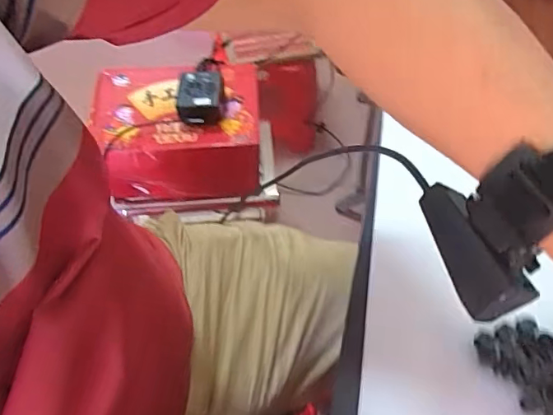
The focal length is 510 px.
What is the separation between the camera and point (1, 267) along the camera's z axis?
273 mm

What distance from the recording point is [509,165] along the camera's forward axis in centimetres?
21.0

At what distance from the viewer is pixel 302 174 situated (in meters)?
1.325

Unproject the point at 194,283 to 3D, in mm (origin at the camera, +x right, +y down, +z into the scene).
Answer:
(-85, 79, 531)

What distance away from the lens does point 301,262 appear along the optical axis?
0.587m

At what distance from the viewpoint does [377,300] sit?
403 mm

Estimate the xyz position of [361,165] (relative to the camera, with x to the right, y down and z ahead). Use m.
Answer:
(0.228, -0.111, 1.365)

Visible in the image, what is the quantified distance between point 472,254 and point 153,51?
876 millimetres

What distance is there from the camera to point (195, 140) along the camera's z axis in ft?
2.809

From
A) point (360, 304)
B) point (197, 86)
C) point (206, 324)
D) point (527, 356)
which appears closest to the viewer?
point (527, 356)

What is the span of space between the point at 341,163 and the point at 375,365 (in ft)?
3.326

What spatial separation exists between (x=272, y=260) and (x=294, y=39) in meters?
0.811

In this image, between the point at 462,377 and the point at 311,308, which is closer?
the point at 462,377

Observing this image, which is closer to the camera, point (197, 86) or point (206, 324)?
point (206, 324)

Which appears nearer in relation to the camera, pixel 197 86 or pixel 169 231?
pixel 169 231

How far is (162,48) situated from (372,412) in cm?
83.4

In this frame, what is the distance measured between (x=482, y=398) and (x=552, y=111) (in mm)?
211

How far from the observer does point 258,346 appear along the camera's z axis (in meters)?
0.529

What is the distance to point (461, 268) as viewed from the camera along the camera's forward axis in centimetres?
25.5

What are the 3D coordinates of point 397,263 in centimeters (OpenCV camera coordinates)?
(10.1, 4.7, 43.0)

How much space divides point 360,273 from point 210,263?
0.183 metres

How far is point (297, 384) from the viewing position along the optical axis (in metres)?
0.538

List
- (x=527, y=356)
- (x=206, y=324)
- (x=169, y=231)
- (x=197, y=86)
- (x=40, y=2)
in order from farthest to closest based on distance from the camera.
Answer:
(x=197, y=86), (x=169, y=231), (x=206, y=324), (x=527, y=356), (x=40, y=2)
